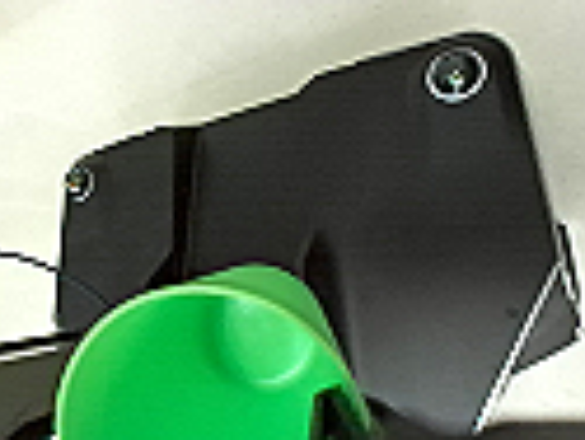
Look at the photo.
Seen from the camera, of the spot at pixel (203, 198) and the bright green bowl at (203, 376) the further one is the spot at pixel (203, 198).
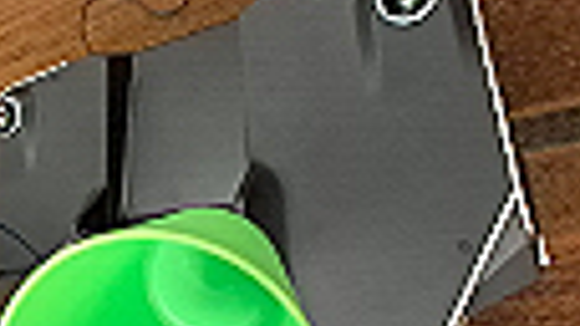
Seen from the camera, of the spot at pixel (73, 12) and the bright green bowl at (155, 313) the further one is the spot at pixel (73, 12).
